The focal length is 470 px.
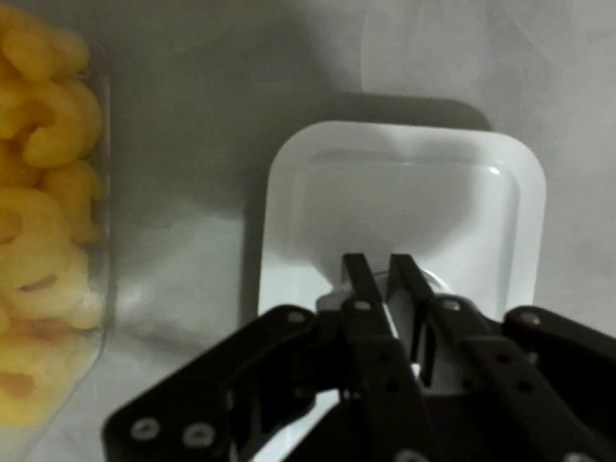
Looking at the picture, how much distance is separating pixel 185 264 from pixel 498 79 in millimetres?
158

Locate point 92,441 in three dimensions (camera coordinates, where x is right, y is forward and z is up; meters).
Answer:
(-0.106, 0.229, -0.104)

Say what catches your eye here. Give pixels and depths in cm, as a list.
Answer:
- counter (181, 192): 20.6 cm
- glossy white rounded-rectangular plastic lid (399, 199): 20.9 cm

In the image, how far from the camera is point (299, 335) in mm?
113

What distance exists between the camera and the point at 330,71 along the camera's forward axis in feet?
0.651

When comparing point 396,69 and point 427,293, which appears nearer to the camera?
point 427,293

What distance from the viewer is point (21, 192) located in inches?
6.24

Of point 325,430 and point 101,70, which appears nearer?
point 325,430

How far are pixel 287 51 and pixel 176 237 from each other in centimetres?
9.4

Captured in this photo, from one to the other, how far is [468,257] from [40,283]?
0.178 metres

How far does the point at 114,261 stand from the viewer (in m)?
0.211

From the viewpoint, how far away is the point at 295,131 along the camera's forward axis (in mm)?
203

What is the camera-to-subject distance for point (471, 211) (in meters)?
0.210

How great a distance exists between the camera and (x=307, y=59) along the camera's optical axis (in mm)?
197

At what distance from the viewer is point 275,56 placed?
0.646 ft

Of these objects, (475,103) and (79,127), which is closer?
(79,127)

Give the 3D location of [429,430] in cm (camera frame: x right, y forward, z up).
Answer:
(1.9, 7.5, -3.2)

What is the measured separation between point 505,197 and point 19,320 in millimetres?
204
